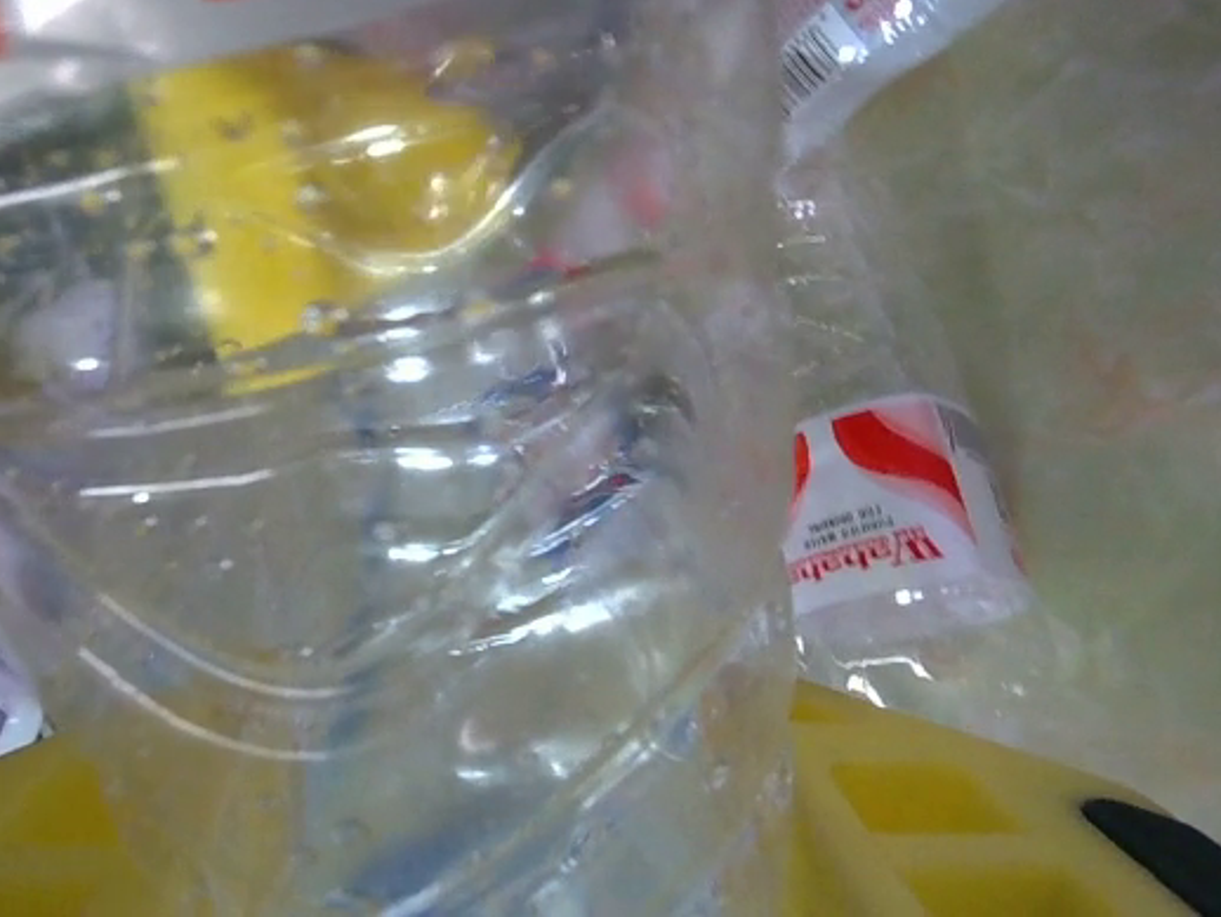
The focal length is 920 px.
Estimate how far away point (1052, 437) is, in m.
0.26
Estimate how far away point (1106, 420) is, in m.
0.25
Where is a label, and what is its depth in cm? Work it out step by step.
Pixel: (896, 510)
Edges: (789, 526), (993, 477)
Size in the image = sqrt((993 - 789)^2 + (526 - 477)^2) = 210 px
Actual size ≈ 5.2 cm
Depth = focal length * actual size / size in the image = 920 * 5.2 / 210 = 22.8 cm
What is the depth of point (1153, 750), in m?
0.22
